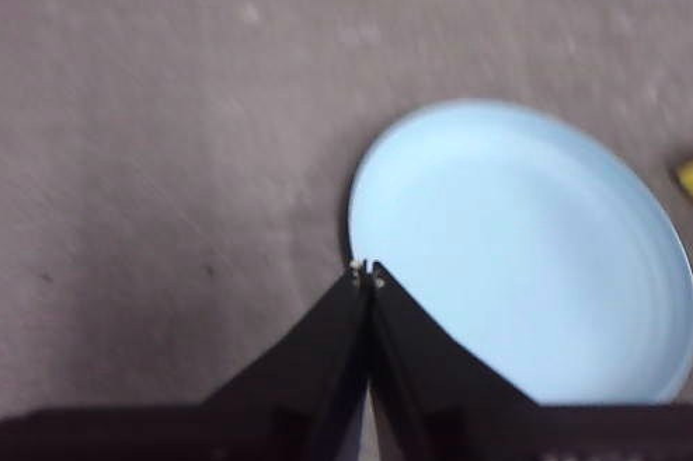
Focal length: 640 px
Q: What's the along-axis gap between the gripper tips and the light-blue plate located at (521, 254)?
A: 8.1 inches along the approach axis.
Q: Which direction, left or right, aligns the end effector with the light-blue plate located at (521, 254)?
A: Right, judging by the image.
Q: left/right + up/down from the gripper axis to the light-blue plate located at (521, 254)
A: It's 3.5 inches right and 4.3 inches down.
